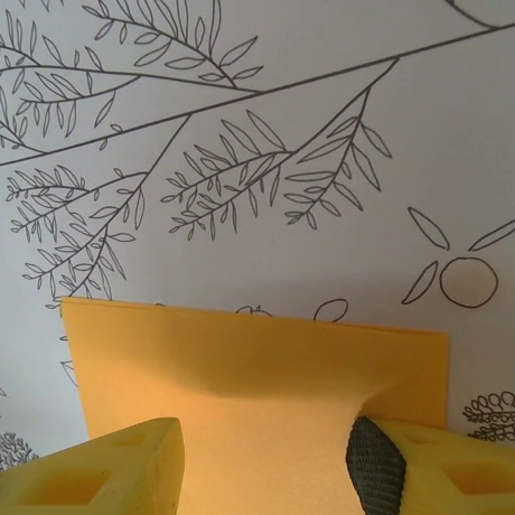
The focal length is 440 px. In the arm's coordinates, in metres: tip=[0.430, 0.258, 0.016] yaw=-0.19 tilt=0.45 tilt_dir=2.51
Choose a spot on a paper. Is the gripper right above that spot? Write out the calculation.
Paper: pixel (267, 394)
Where the gripper would land: (283, 425)
Offset right in the picture ≈ -0.004 m
Offset up in the picture ≈ 0.006 m
Picture right, in the arm's axes = (cos(yaw), sin(yaw)) = (cos(-0.19), sin(-0.19)) = (0.982, -0.189)
Picture up, in the arm's axes = (-sin(yaw), cos(yaw)) = (0.189, 0.982)
Move = offset right × picture right + offset up × picture up = -0.004 × (0.982, -0.189) + 0.006 × (0.189, 0.982) = (-0.003, 0.007) m
Goal = tip + move = (0.430, 0.258) + (-0.003, 0.007) = (0.427, 0.265) m
Length of the move = √((-0.003)² + 0.007²) = 0.008 m
Lined up (within 0.02 m)? 0.008 < 0.02, so yes
